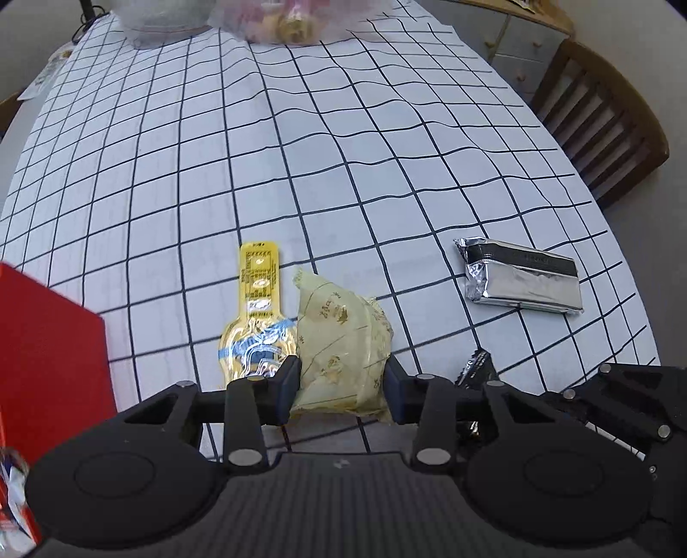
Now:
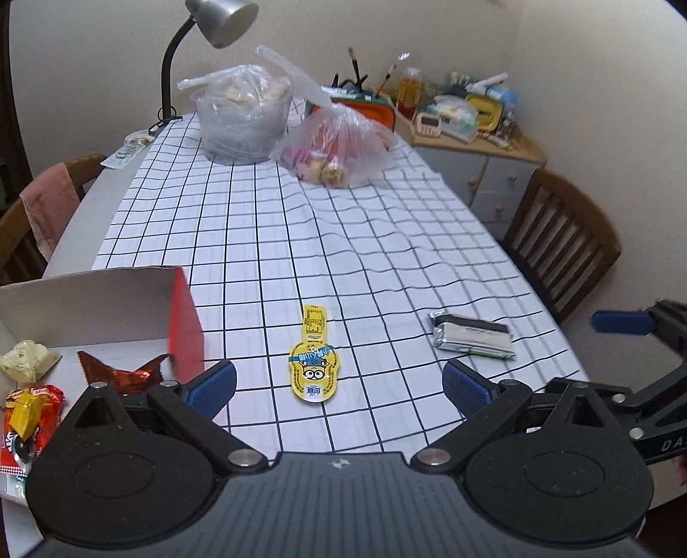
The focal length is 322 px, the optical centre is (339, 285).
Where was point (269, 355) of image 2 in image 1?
[193, 342]
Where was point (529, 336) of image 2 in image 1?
[597, 272]
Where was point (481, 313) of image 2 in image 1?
[535, 234]
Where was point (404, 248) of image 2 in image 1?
[410, 124]
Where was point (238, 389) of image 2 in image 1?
hidden
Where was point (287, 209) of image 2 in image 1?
[226, 84]
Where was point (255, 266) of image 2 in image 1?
[173, 183]
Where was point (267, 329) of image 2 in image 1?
[188, 293]
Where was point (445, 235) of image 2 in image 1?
[471, 104]
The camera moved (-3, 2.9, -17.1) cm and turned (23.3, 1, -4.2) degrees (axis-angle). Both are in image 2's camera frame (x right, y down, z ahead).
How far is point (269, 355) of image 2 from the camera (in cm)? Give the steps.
Match in image 1: (193, 342)
Lens distortion: too large to triangulate
Depth ≈ 33.5 cm
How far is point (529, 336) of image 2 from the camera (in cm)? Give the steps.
Match in image 1: (597, 272)
Lens distortion: too large to triangulate
Depth ≈ 39.6 cm
